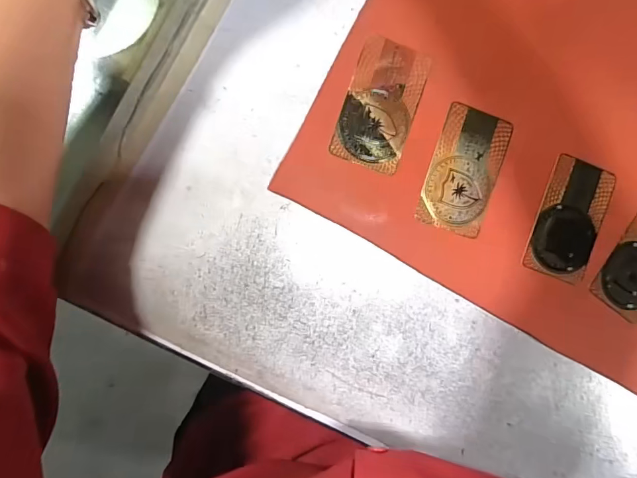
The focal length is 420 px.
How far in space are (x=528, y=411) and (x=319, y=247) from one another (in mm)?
200

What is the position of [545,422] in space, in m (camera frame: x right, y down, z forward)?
(0.171, 0.138, 0.315)

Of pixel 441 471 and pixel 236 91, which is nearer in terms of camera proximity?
pixel 441 471

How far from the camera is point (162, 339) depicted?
0.913 ft

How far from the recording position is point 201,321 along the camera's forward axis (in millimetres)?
280

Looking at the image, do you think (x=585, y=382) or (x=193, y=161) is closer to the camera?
(x=193, y=161)

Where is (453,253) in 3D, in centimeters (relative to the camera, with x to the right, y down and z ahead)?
(9.6, 1.1, 29.8)

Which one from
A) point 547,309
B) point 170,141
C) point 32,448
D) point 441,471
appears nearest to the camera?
point 32,448

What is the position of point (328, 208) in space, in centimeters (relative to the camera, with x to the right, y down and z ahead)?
(0.7, -2.1, 28.8)

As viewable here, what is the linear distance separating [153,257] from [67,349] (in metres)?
0.811

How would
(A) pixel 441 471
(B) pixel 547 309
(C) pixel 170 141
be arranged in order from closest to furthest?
(A) pixel 441 471 → (C) pixel 170 141 → (B) pixel 547 309

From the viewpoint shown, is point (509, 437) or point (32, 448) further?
point (509, 437)

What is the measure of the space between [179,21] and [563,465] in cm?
42.2

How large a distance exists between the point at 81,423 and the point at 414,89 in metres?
0.990

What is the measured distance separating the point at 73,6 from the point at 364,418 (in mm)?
296

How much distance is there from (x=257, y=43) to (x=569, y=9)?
0.689 ft

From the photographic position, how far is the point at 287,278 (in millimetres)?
287

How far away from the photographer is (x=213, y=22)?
27.6 cm

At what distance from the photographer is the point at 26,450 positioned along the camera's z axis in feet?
0.602

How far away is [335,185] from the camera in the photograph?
28.6 cm

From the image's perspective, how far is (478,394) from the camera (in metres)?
0.308

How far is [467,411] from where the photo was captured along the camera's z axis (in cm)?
30.8

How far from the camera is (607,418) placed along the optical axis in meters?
0.320
